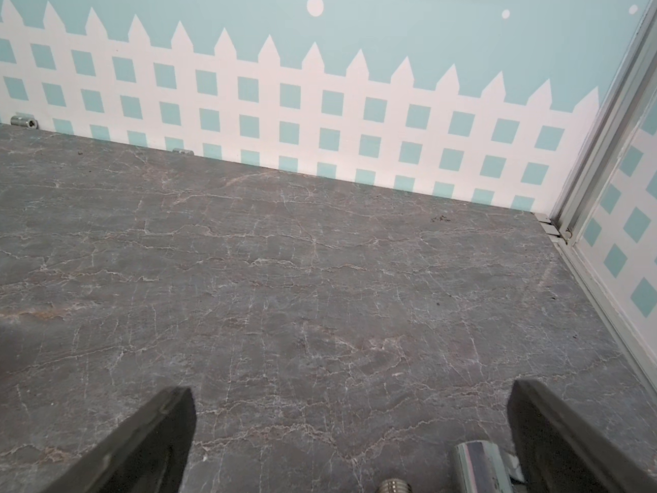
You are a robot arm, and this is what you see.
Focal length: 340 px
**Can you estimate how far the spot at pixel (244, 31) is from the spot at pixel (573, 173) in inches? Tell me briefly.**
Looks like 19.9 inches.

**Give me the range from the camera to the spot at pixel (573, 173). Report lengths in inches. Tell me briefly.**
Looks like 18.7 inches.

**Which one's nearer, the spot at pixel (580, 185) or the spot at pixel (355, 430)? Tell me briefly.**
The spot at pixel (355, 430), it seems.

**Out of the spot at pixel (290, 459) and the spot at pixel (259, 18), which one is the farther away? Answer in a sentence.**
The more distant is the spot at pixel (259, 18).

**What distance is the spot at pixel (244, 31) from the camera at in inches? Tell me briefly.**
About 17.6 inches from the camera.

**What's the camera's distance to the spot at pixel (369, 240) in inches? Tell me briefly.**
Somewhere near 15.0 inches.

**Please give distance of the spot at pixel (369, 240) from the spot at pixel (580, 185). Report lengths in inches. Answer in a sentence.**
I'd say 13.3 inches.

